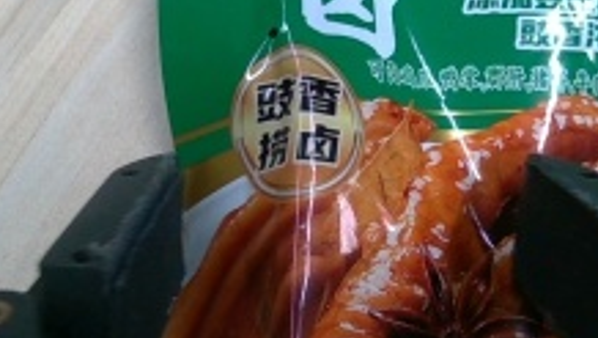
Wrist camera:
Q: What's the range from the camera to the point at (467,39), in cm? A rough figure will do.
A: ~11 cm.
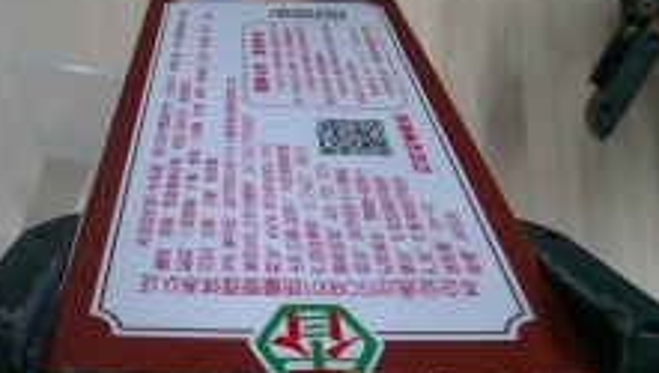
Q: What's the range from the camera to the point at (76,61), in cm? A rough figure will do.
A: ~24 cm.
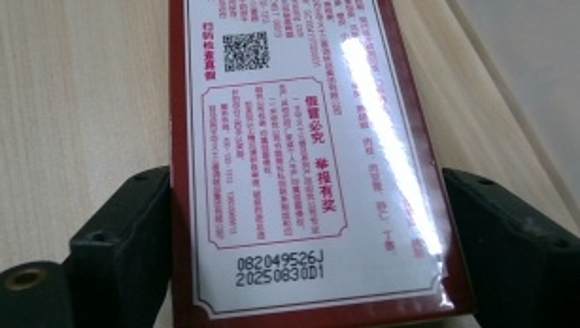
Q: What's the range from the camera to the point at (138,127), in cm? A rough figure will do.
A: ~12 cm.
